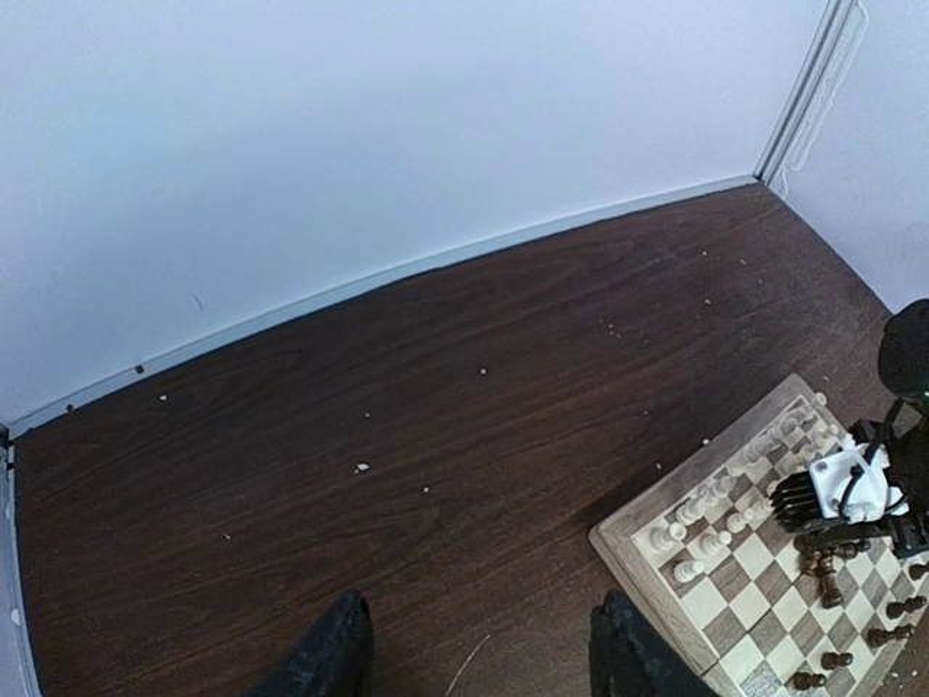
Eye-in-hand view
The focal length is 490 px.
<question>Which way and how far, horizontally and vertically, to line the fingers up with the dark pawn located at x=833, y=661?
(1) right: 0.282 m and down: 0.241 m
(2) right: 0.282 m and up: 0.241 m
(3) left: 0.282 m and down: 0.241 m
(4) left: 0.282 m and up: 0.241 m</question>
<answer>(1)</answer>
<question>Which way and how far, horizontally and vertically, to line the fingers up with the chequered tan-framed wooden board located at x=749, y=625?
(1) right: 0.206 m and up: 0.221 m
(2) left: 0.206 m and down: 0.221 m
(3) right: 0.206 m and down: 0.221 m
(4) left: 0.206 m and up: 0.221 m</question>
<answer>(3)</answer>
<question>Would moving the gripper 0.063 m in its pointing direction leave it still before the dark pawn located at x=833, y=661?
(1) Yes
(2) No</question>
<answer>(1)</answer>
